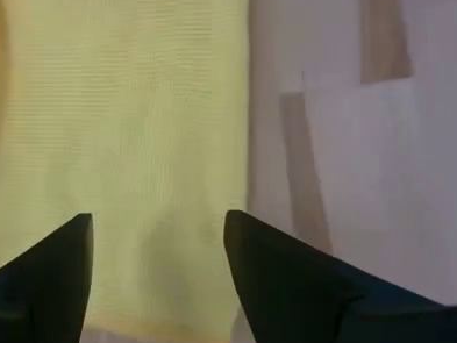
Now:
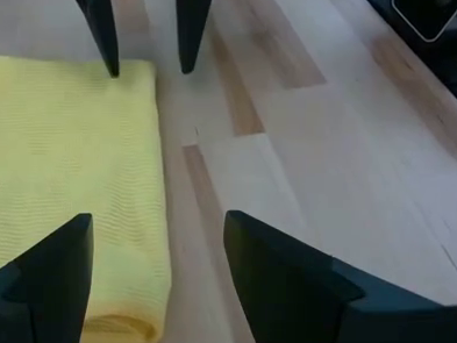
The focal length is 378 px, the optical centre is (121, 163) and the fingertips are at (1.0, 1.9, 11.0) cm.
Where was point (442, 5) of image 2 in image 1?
out of view
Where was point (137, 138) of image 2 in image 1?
[213, 67]
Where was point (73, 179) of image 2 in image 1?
[132, 124]
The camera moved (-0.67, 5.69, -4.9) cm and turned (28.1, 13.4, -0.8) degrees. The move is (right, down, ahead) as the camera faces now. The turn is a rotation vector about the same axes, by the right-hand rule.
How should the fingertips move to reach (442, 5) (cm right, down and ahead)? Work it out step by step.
Same point in image 1: out of view, so can't triangulate
Estimated depth ≈ 18.8 cm
Right of the camera ≈ 16.2 cm
Down from the camera ≈ -8.0 cm
From the fingertips = (right, down, depth) - fingertips = (16.2, -8.0, 18.8) - (1.0, 1.9, 11.0) = (15.2, -9.9, 7.8) cm
Would the fingertips close on that exact spot? no
